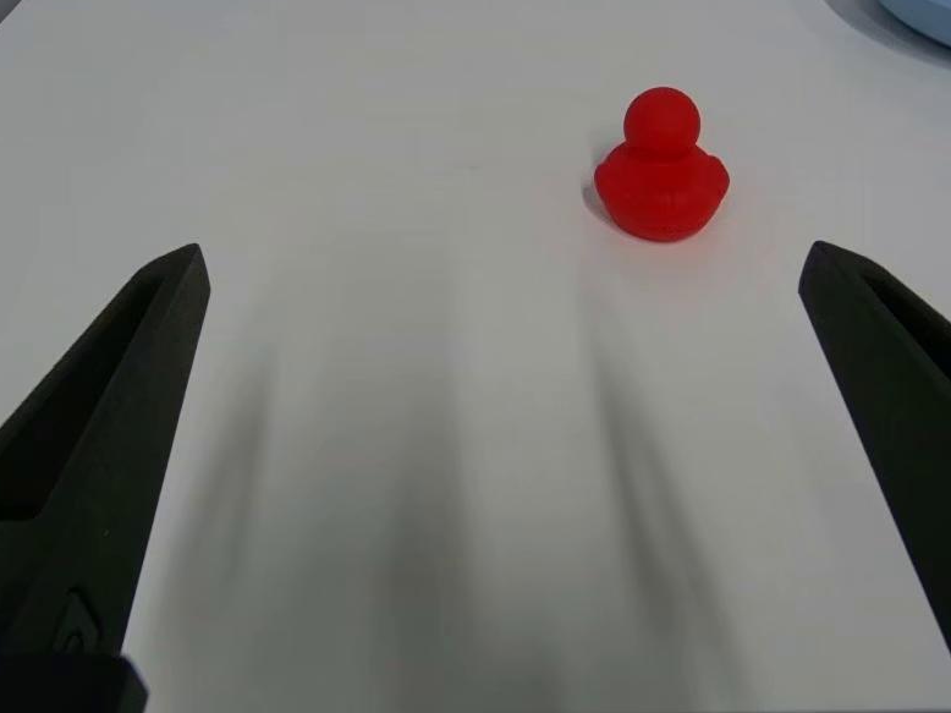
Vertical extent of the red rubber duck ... 0.036 meters
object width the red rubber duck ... 0.040 meters
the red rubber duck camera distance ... 0.267 meters
